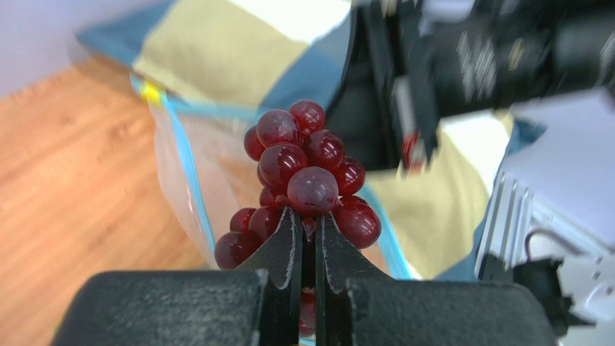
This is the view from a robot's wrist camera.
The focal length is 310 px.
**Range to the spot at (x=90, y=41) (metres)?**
0.451 metres.

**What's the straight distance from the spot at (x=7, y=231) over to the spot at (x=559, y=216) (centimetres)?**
93.9 centimetres.

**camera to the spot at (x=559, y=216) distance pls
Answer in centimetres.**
66.1 centimetres.

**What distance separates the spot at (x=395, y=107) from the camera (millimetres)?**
165 millimetres.

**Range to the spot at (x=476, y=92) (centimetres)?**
16.0 centimetres.

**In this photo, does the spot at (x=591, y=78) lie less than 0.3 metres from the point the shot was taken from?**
Yes.

